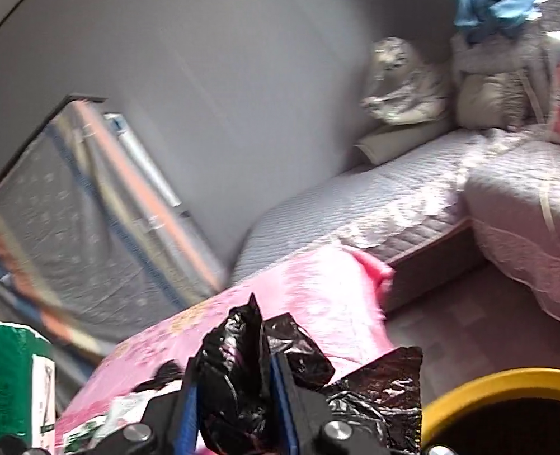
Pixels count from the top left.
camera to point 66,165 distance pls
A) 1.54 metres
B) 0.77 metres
A) 1.54 metres

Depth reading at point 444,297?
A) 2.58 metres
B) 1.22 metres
B) 1.22 metres

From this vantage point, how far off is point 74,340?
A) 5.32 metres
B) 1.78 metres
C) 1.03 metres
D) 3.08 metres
B) 1.78 metres

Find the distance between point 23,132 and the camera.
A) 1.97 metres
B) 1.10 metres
A) 1.97 metres

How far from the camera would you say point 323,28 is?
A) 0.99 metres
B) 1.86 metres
B) 1.86 metres

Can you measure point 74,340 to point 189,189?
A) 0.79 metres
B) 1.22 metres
B) 1.22 metres

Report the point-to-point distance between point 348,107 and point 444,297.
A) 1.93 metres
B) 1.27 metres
B) 1.27 metres

